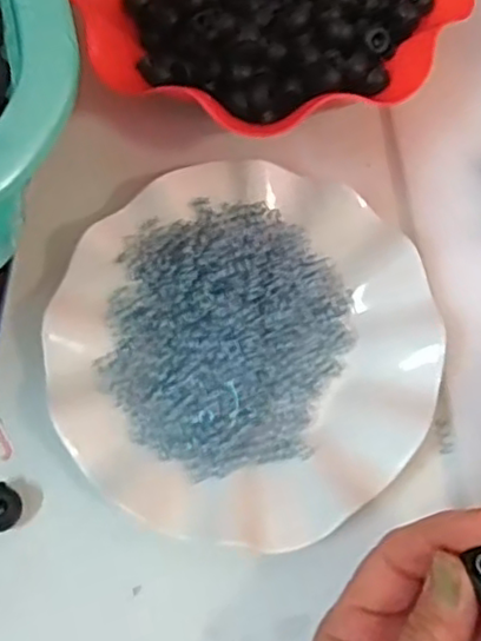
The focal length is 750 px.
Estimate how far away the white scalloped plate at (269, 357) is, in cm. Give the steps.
Endpoints: (42, 349), (446, 349)
True size ~ 19.6 cm
Size in pixels = 446 - 42 = 404 px
Distance = focal length * true size / size in pixels = 750 * 19.6 / 404 = 36.4 cm
